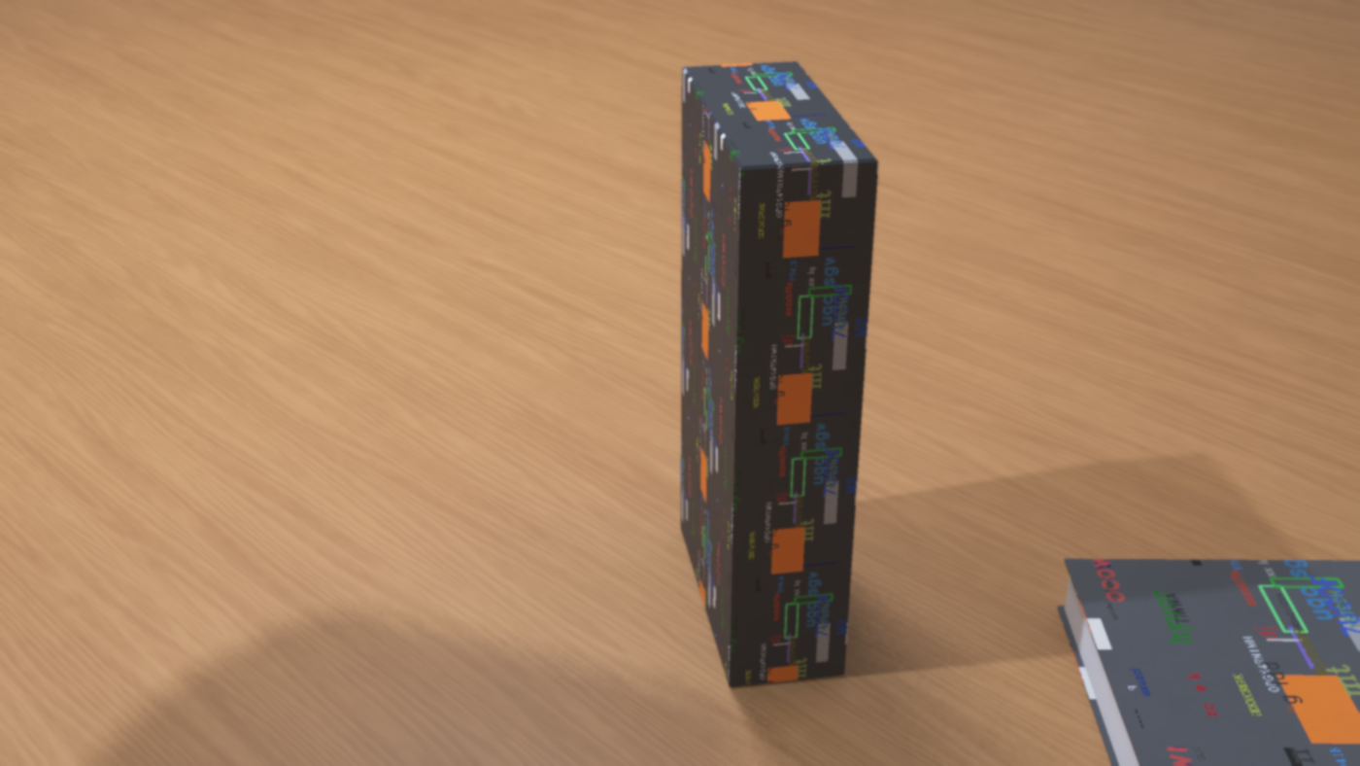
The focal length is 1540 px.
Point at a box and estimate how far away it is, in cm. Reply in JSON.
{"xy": [772, 363], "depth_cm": 43.0}
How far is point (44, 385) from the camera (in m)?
0.658
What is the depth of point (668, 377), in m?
0.666
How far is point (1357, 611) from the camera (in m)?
0.486
